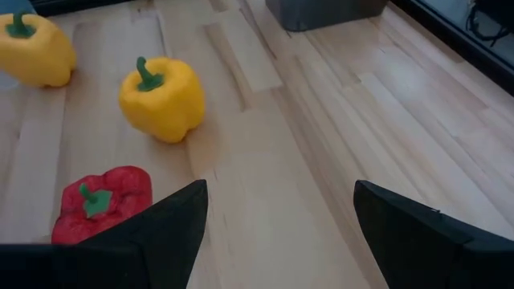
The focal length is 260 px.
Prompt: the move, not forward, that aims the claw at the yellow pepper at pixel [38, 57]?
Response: 26.8 centimeters left, 4.6 centimeters up

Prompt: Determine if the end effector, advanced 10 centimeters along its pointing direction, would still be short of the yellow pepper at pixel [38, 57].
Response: Yep

